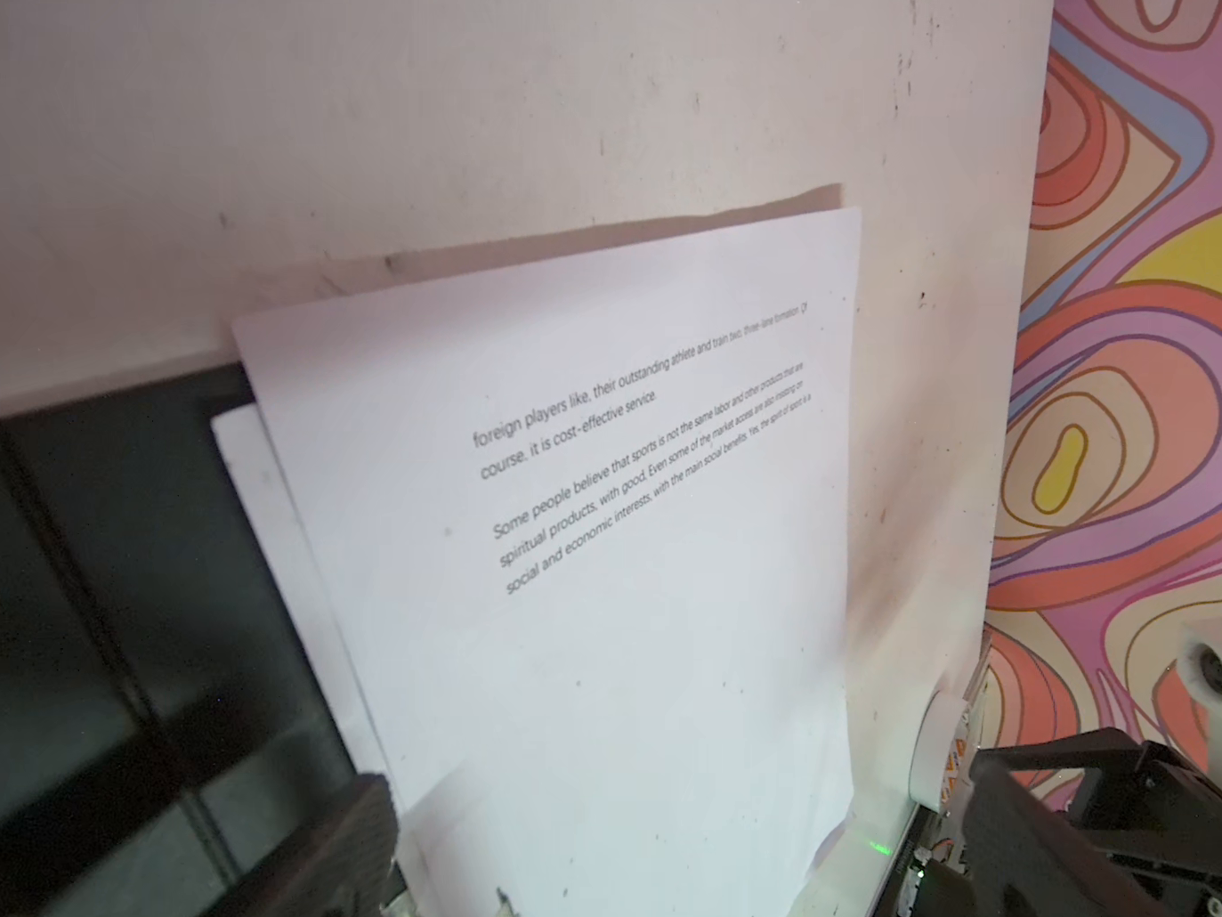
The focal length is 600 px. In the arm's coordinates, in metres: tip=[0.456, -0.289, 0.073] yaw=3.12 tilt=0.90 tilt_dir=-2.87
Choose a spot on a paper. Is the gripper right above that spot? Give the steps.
Paper: pixel (561, 442)
Going straight down, the gripper lands at: (466, 689)
Offset right in the picture ≈ 0.027 m
Offset up in the picture ≈ 0.046 m
Picture right, in the arm's axes = (cos(yaw), sin(yaw)) = (cos(3.12), sin(3.12)) = (-1.000, 0.022)
Picture up, in the arm's axes = (-sin(yaw), cos(yaw)) = (-0.022, -1.000)
Move = offset right × picture right + offset up × picture up = 0.027 × (-1.000, 0.022) + 0.046 × (-0.022, -1.000) = (-0.028, -0.045) m
Goal = tip + move = (0.456, -0.289) + (-0.028, -0.045) = (0.428, -0.334) m
Distance to move = √((-0.028)² + (-0.045)²) = 0.053 m
Lined up (within 0.02 m)? 0.053 ≥ 0.02, so no
